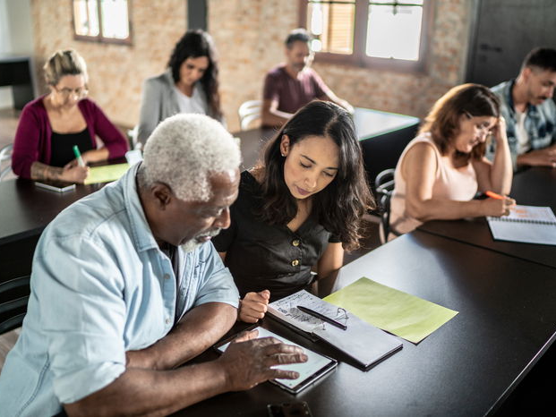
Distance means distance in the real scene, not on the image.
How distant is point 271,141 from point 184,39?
6.66ft

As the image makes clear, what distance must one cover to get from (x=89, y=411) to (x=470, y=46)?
4686 mm

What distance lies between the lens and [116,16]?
7.78 m

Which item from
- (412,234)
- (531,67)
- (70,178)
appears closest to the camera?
(412,234)

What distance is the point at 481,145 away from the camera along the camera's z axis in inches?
116

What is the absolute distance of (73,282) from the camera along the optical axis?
117 centimetres

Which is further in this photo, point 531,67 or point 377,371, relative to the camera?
point 531,67

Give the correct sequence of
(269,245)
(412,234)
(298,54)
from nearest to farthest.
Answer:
(269,245) → (412,234) → (298,54)

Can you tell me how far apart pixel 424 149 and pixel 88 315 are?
6.26 feet

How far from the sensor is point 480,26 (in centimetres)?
485

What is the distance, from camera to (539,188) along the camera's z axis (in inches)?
125

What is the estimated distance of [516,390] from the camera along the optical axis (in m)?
2.38

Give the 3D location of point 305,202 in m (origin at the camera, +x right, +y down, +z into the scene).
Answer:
(0.10, -0.02, 2.07)

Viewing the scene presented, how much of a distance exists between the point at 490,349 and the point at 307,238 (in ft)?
2.40

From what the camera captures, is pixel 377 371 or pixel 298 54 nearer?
pixel 377 371

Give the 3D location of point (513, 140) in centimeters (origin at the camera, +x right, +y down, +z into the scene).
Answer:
(153, -44, 372)

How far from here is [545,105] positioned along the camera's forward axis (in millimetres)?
3964

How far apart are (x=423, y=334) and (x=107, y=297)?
904mm

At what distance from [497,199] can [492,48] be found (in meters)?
2.69

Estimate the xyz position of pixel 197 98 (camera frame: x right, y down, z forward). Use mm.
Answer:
(-557, -758, 3931)

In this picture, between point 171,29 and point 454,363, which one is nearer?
point 454,363

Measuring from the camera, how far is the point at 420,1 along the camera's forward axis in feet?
17.3

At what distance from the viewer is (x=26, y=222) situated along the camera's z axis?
7.83ft
